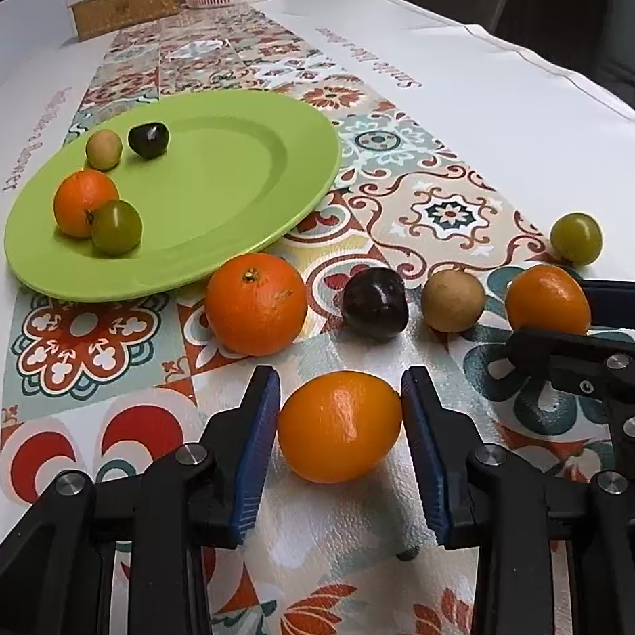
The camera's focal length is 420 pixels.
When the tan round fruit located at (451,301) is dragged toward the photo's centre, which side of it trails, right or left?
Right.
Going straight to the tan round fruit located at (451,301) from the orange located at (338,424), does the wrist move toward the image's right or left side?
Right.
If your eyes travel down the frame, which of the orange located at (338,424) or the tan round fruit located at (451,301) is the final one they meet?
The orange.
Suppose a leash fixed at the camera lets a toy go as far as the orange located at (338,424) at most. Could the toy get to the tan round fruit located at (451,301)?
No.
